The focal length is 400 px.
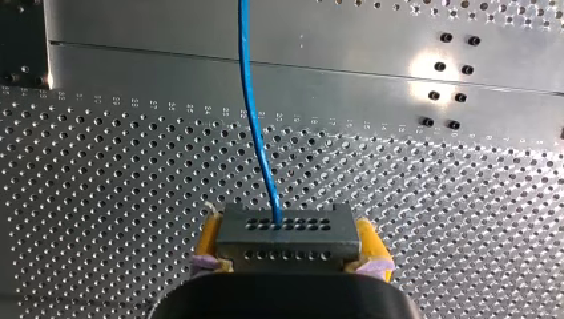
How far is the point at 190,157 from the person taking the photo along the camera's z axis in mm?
462

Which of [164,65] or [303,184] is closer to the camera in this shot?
[164,65]

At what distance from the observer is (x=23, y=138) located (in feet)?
1.488

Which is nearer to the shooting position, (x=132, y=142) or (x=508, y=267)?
(x=132, y=142)

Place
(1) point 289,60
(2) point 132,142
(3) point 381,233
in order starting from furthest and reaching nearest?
1. (3) point 381,233
2. (2) point 132,142
3. (1) point 289,60

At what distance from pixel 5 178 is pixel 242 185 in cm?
27.5

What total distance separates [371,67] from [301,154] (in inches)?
4.85

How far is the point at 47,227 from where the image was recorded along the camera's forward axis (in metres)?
0.487

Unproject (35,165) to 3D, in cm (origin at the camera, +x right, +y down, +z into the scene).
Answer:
(-28.6, -0.6, 46.3)

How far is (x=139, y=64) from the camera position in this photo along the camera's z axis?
1.410 feet

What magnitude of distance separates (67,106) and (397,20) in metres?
0.367

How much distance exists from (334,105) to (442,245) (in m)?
0.223

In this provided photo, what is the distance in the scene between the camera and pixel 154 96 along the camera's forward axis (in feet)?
1.445

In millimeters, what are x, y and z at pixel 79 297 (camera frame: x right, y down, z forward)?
(-263, 163, 518)

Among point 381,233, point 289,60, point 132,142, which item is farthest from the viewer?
point 381,233

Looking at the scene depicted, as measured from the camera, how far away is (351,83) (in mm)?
437

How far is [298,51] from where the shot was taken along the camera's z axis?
0.426 m

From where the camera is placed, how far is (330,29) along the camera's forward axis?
0.420 meters

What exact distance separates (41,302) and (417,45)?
0.555 meters

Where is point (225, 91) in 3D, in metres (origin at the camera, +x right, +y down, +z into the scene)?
(-0.064, -0.088, 0.439)

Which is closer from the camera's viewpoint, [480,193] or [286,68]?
[286,68]

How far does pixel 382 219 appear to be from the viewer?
1.600 ft

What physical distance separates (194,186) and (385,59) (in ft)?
0.847
